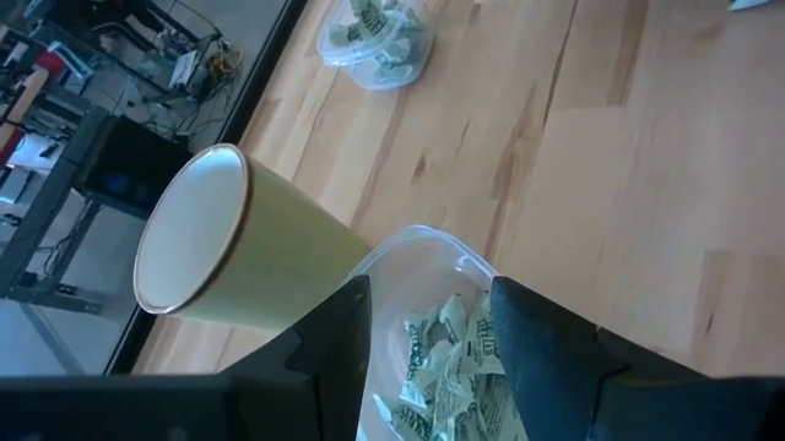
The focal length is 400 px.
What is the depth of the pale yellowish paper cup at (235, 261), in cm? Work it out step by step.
Real size ~ 8.3 cm
Edges: (192, 318), (292, 187)
Apparent size = sqrt((292 - 192)**2 + (318 - 187)**2) = 165 px
Distance from the camera = focal length * real size / apparent size = 400 * 8.3 / 165 = 20.1 cm
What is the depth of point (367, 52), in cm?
29.4
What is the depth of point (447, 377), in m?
0.18
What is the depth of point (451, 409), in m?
0.17
